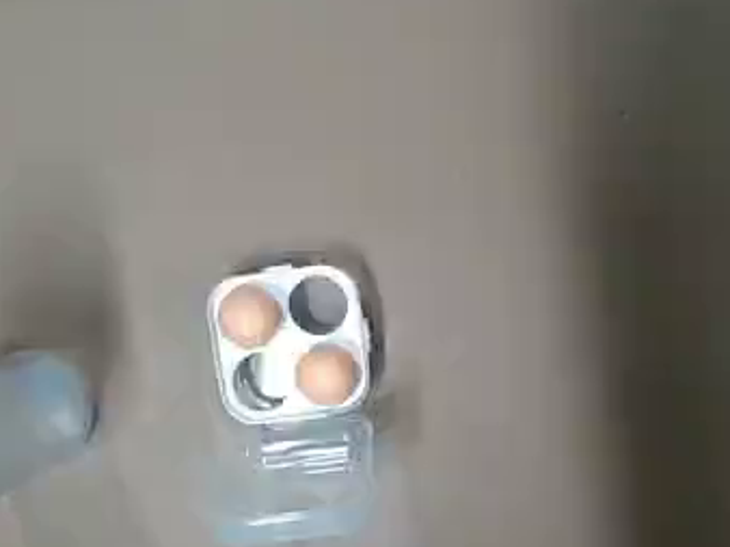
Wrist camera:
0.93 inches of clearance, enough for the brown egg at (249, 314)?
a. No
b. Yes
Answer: a
